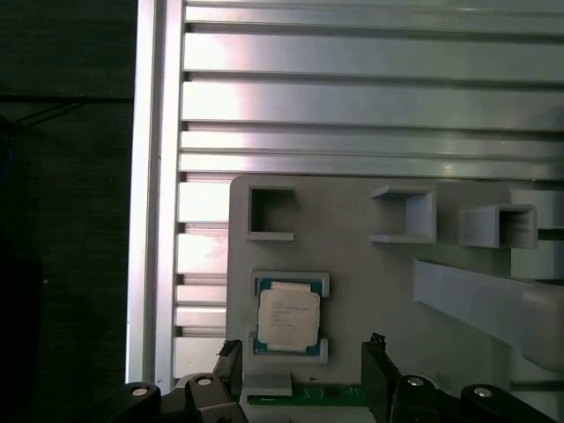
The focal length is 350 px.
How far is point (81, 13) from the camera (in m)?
1.12
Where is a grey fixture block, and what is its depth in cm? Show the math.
Position in the image: (414, 202)
Edge pixels: (403, 186), (403, 242)
Span in pixels = 242 - 186 = 56 px
Actual span ~ 3.7 cm
Depth = focal length * actual span / span in pixels = 350 * 3.7 / 56 = 23.1 cm
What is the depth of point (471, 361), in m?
0.27
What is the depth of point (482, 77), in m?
0.28
